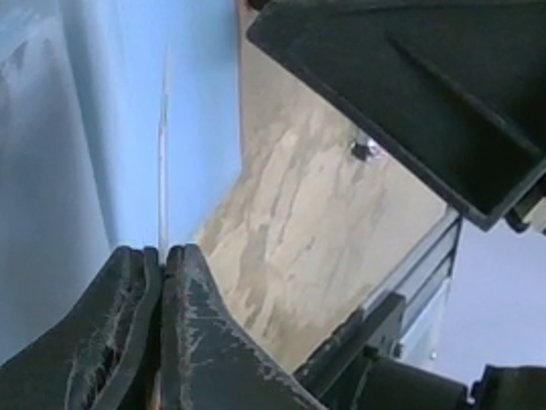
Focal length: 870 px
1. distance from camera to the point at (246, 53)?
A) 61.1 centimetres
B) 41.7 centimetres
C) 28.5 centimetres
C) 28.5 centimetres
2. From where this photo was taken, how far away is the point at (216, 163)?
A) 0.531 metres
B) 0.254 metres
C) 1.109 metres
B) 0.254 metres
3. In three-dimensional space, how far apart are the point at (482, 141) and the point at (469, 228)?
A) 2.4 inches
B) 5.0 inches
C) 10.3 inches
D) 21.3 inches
D) 21.3 inches
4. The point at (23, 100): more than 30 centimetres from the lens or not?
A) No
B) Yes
A) No
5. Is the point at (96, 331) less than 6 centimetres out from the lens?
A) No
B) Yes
A) No
